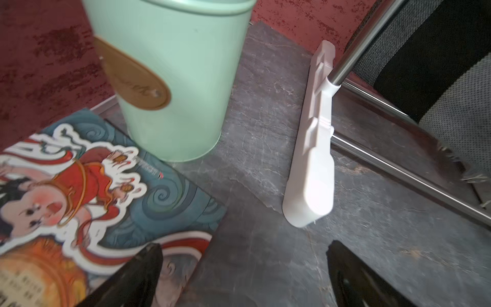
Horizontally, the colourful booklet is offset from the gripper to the left.
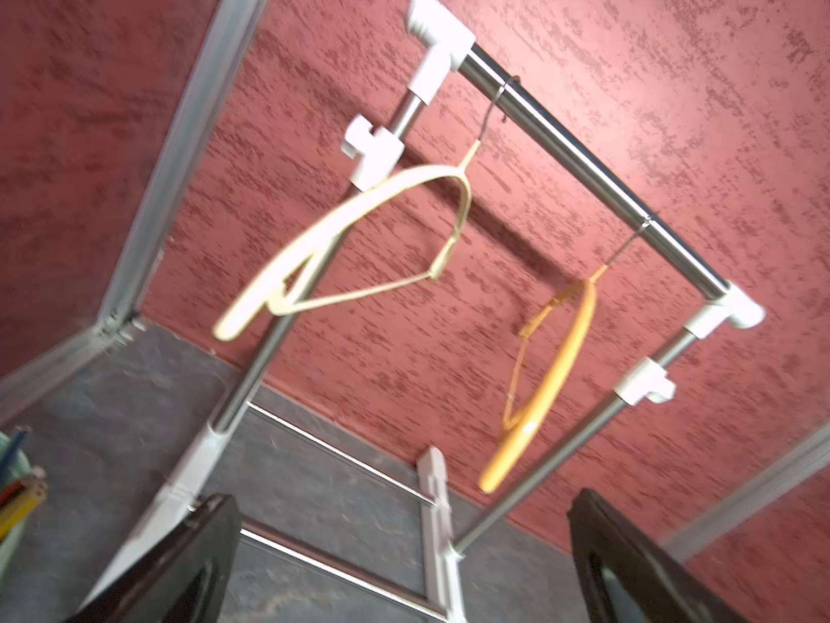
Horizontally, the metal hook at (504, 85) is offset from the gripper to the right.
